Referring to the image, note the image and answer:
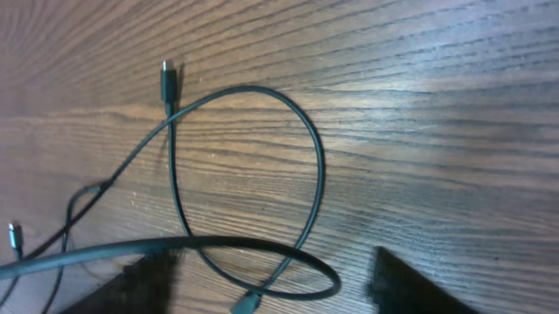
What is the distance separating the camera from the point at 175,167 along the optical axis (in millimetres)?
237

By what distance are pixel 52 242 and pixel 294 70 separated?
41.2 cm

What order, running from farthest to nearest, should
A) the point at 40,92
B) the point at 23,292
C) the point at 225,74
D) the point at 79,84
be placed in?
1. the point at 23,292
2. the point at 40,92
3. the point at 79,84
4. the point at 225,74

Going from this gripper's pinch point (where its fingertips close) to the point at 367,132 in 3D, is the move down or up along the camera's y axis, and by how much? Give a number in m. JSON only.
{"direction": "up", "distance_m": 0.048}

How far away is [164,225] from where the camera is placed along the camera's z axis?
0.258 m

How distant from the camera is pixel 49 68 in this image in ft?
1.024

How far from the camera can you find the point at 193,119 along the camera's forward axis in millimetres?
218

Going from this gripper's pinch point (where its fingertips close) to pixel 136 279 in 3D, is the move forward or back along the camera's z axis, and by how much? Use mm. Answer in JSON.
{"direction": "back", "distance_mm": 26}

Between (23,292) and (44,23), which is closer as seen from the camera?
(44,23)

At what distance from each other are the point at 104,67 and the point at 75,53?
0.164 ft

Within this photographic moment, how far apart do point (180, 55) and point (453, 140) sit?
0.622ft

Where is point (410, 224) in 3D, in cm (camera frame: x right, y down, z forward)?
(7.2, 3.8, 15.3)

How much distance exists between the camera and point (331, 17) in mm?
155

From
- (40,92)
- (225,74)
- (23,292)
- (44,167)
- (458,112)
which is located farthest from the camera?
(23,292)

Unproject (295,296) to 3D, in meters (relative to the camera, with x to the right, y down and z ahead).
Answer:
(0.013, 0.099, 0.198)

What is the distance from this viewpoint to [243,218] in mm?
210

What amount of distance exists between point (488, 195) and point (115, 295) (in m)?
0.155

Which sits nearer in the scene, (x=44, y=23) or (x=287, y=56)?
(x=287, y=56)

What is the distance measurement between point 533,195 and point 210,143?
0.188m

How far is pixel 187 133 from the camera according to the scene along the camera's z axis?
8.80 inches

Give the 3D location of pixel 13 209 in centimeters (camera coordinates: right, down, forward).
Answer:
(-40.9, 8.4, 43.5)

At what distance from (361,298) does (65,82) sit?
0.347 metres

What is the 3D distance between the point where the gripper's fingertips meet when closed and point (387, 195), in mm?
88

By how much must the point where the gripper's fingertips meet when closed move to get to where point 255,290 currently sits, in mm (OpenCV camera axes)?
(-16, 68, 119)

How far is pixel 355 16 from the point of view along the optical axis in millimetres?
149

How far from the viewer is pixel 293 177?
0.603ft

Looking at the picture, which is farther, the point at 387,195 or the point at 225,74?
the point at 225,74
